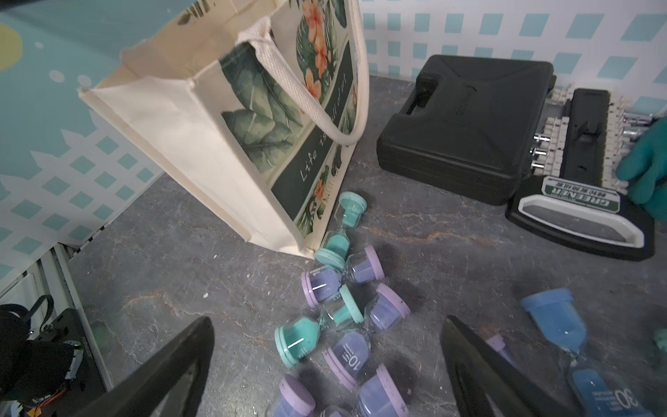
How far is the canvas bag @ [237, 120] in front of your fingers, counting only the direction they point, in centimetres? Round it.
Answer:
13
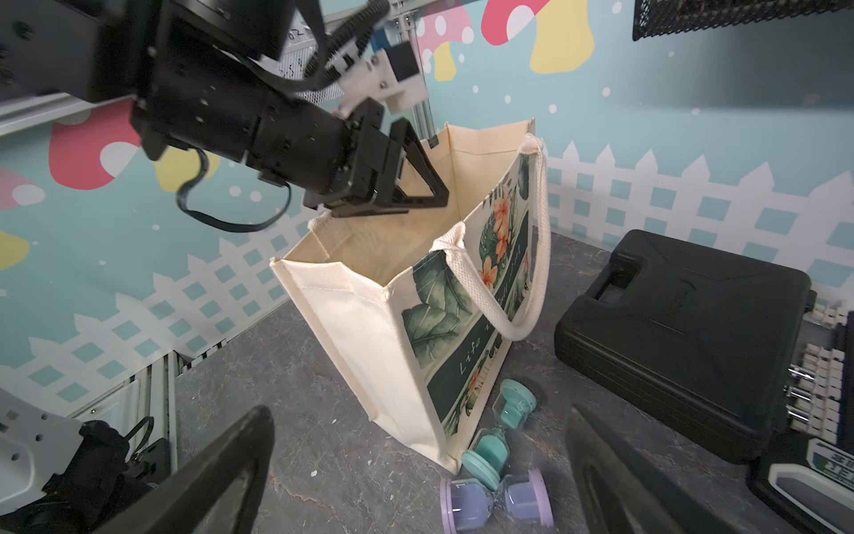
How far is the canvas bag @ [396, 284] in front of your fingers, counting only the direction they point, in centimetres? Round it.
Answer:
11
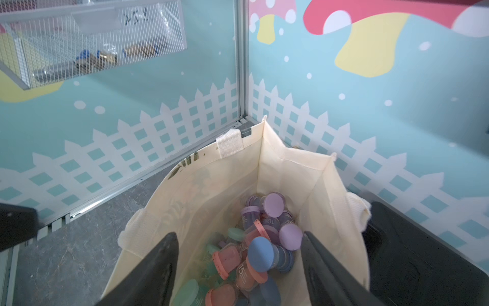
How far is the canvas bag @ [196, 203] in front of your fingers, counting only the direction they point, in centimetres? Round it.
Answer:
14
